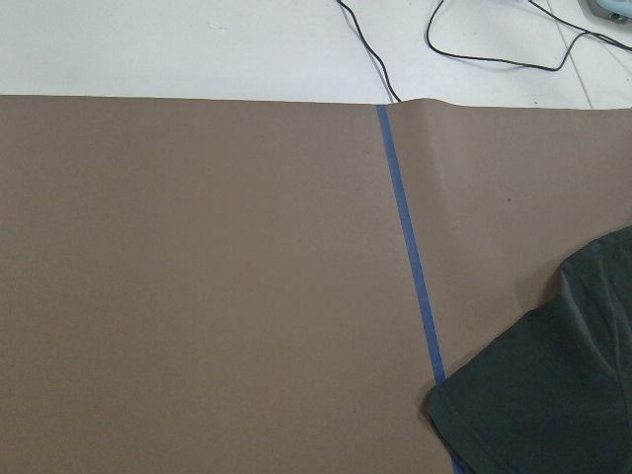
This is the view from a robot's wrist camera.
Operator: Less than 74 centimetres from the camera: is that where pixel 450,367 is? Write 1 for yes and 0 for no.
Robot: 1
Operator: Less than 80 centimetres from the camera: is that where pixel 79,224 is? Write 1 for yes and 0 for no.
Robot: 1
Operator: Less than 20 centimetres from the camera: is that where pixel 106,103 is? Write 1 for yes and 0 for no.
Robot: 0
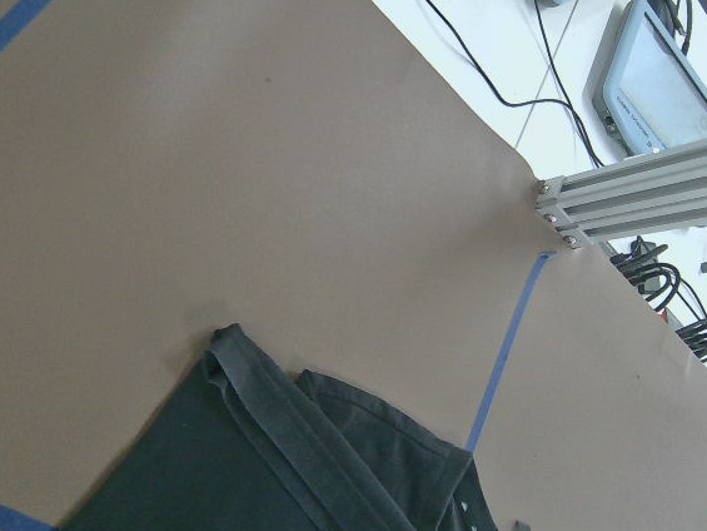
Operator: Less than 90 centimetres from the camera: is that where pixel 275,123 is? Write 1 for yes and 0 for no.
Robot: 1
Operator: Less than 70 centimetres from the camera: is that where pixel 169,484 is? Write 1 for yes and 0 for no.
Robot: 1
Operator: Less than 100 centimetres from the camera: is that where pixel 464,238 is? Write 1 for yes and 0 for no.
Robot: 1
